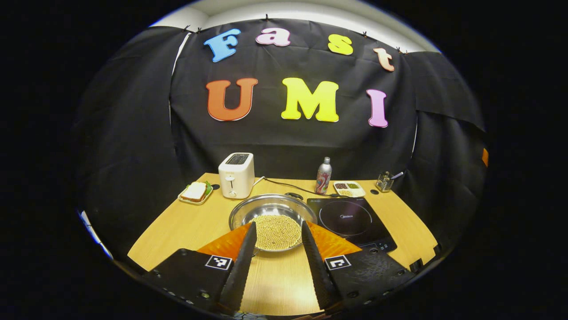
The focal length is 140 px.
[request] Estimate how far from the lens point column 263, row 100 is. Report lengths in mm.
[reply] That's 721 mm.
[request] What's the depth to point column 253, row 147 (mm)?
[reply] The camera is 797 mm from point column 253, row 147.
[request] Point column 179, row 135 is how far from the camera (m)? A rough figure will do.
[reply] Looks like 0.68 m.
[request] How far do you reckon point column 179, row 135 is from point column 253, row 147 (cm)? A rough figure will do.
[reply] Around 48 cm.
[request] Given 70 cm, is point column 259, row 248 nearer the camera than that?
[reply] yes
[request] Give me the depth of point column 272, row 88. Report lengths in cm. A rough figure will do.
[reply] 70 cm or so.
